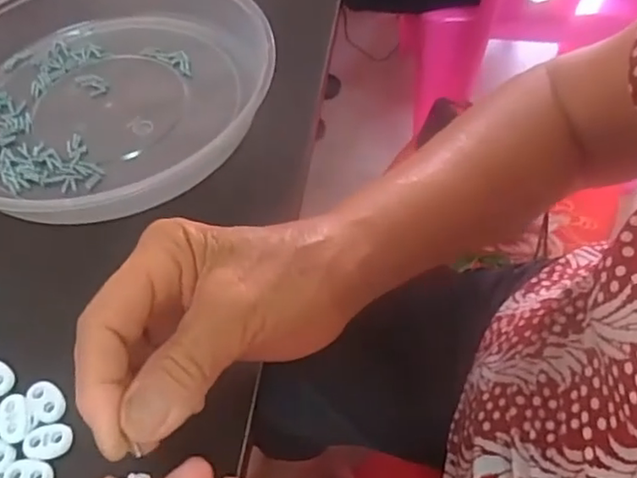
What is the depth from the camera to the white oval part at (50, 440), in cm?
28.6
